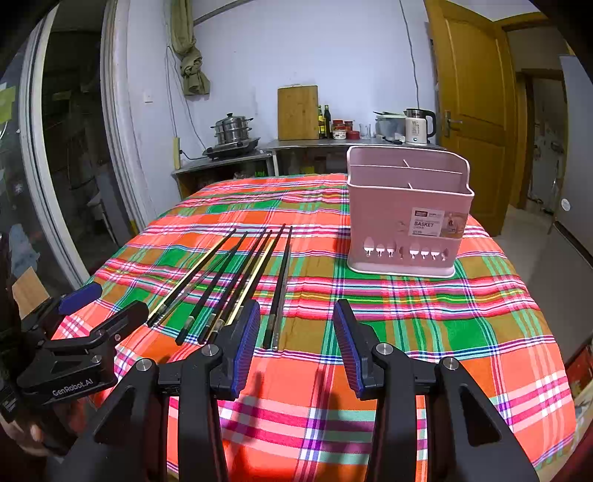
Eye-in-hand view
distance from camera to the point at (x=138, y=104) = 36.9in
lens-to-point at (x=388, y=335) distance = 7.2in
the point at (x=241, y=276) range from camera = 11.5in
the point at (x=349, y=186) vs the point at (x=121, y=181) farther = The point at (x=121, y=181)
distant one of the point at (x=323, y=133), the point at (x=225, y=344) = The point at (x=323, y=133)
